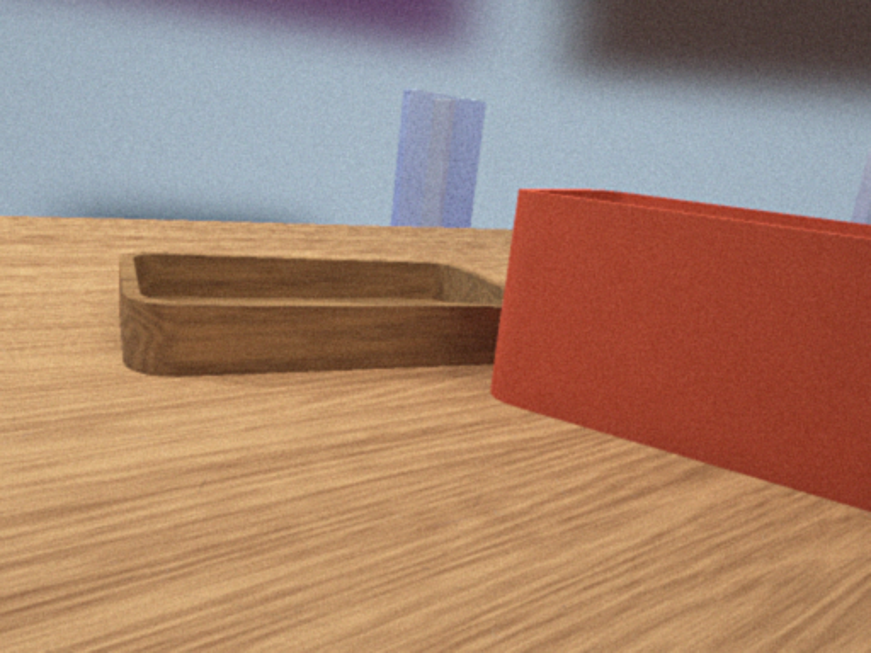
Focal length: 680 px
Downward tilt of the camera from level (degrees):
15
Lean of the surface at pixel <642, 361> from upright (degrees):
0
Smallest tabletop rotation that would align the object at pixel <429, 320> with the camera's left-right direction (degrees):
25
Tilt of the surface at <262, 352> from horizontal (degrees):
90
